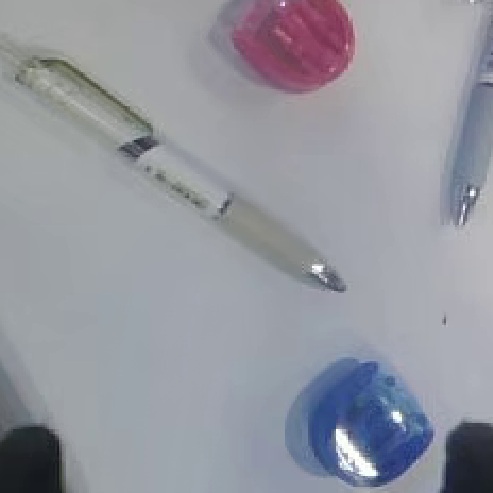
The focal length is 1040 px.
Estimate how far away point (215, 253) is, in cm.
37.3
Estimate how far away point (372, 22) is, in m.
0.391
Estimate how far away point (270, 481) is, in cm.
37.4
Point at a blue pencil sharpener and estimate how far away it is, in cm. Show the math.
Location: (362, 419)
Edges: (321, 388), (413, 464)
Apparent size = √((413 - 321)² + (464 - 388)²) = 119 px
Real size ≈ 4.1 cm
Distance = focal length · real size / apparent size = 1040 · 4.1 / 119 = 35.8 cm
